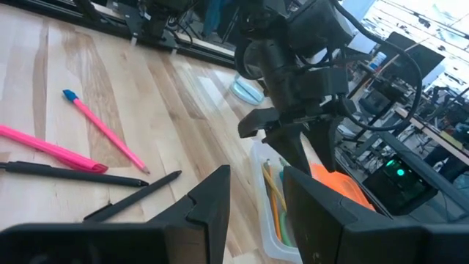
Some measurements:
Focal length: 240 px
Prompt: Would the black pen at 18,167 be cut away before the middle if you cropped the photo bit by bit from its right side? Return JSON.
Response: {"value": "no"}

Prompt: In the camera view, which side of the black pen at 18,167, right or left, faces toward the gripper? Return JSON.
Response: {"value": "right"}

